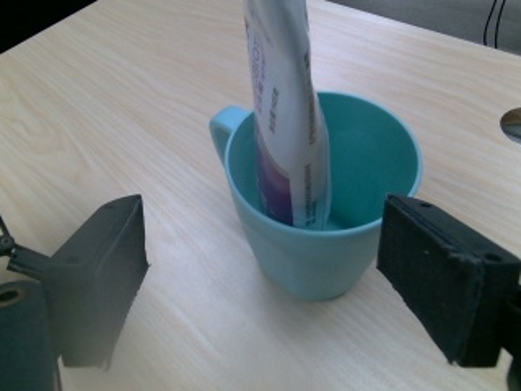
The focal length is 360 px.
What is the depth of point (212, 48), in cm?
40.7
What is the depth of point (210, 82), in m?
0.371
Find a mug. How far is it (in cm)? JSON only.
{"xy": [316, 261], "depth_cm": 16.0}
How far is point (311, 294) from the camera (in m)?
0.208
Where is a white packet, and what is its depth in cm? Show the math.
Location: (292, 142)
Edge pixels: (256, 116), (321, 112)
Size in pixels = √((321 − 256)² + (116 − 112)²) = 65 px
True size ≈ 2.0 cm
Distance = focal length × true size / size in pixels = 360 × 2.0 / 65 = 11.1 cm
